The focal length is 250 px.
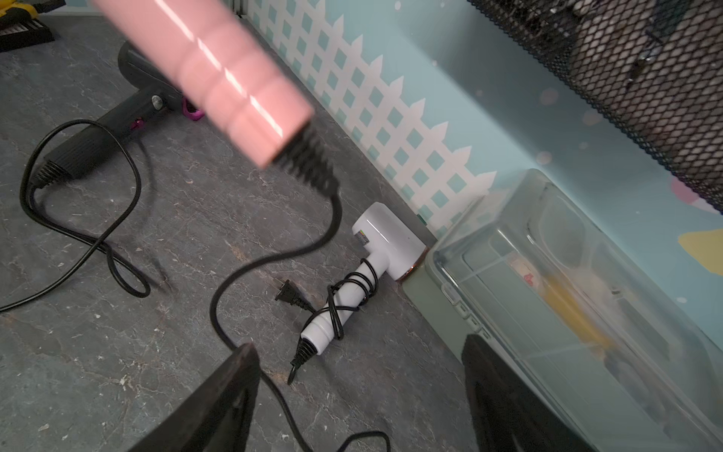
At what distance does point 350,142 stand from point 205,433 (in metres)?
0.549

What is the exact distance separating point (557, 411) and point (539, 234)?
0.205 meters

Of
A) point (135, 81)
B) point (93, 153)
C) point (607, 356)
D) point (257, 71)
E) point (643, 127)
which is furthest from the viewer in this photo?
point (135, 81)

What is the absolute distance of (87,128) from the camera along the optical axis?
327 mm

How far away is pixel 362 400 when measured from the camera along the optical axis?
332mm

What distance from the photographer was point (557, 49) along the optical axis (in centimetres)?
20.8

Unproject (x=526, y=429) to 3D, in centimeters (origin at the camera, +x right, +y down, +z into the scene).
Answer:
(4.3, 5.0, 6.4)

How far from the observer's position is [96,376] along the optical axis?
0.824ft

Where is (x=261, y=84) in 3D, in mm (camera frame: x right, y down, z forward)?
(-35, -47, 94)

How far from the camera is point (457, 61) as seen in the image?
1.367 feet

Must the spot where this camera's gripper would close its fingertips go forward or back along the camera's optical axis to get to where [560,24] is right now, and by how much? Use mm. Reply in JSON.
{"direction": "forward", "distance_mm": 107}

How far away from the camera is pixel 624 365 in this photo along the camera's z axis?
25.9 cm

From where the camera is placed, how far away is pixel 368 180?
0.537 m

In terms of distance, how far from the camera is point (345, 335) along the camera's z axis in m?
0.365

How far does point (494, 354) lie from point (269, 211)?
15.04 inches

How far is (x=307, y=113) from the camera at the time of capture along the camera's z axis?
102 mm

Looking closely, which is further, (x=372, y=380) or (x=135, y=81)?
(x=135, y=81)

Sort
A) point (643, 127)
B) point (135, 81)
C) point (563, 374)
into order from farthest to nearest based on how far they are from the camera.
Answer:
point (135, 81), point (563, 374), point (643, 127)

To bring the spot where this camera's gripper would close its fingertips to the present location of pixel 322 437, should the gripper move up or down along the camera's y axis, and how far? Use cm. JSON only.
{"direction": "down", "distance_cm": 19.0}

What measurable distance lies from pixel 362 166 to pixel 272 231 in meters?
0.244

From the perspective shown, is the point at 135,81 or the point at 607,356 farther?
the point at 135,81

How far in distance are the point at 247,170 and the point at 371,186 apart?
24.0 cm

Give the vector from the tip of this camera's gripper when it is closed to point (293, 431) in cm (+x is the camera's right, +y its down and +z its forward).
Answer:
(-7.2, 17.6, 19.4)

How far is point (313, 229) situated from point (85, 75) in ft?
1.396

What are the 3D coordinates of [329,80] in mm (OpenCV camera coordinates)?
(-63, -308, 605)

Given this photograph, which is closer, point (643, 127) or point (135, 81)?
point (643, 127)

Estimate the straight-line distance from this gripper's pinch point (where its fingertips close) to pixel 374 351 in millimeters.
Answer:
305
